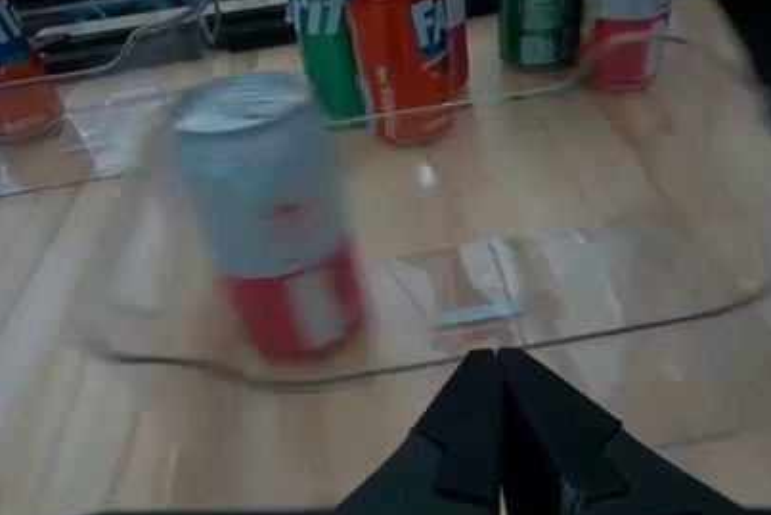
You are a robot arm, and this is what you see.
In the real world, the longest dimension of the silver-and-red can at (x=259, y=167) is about 13 cm.
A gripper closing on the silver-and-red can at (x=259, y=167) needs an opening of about 6 cm.
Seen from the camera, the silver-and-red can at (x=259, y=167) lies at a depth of 24 cm.
